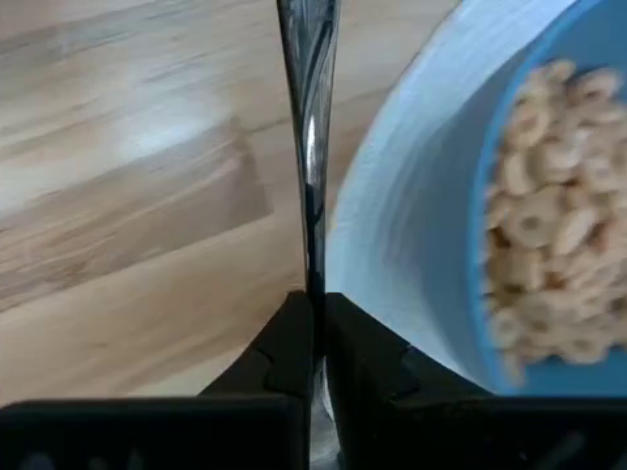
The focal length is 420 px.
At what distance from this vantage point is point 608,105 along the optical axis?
0.164 meters

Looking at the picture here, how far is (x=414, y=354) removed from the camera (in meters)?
0.073

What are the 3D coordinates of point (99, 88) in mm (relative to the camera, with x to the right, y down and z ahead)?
(-76, -52, 144)

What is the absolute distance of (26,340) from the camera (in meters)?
0.138

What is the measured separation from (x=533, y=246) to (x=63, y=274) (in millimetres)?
162

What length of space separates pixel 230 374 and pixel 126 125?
117 mm

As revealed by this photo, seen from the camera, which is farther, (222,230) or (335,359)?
(222,230)

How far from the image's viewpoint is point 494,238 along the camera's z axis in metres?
0.155

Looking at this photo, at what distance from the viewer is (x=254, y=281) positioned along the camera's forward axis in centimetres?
16.4

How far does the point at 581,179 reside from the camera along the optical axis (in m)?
0.153

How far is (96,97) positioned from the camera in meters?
0.144

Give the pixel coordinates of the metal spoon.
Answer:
(310, 145)

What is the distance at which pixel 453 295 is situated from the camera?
11.6 centimetres

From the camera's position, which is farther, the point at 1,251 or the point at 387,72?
the point at 387,72

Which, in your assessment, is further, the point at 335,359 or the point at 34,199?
the point at 34,199

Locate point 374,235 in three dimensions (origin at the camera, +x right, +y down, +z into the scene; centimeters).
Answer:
(2.4, 0.0, 17.7)

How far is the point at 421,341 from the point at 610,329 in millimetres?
73

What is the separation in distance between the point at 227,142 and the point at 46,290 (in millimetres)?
84
